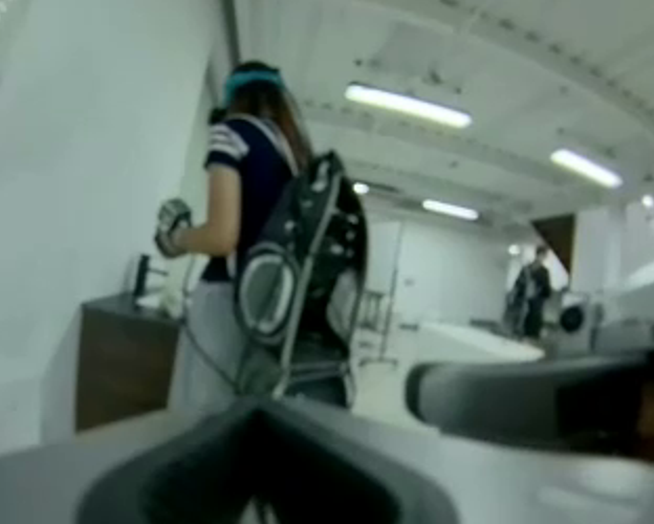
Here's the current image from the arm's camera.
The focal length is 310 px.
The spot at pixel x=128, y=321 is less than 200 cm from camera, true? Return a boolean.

True

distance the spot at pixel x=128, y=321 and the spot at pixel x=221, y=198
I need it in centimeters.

55.3 cm.

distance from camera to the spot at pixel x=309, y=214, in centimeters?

67.8 cm.

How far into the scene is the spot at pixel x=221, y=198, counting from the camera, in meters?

0.645 m.

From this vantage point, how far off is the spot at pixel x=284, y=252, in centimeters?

64.3 cm.

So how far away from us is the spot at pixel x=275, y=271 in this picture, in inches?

25.0 in.

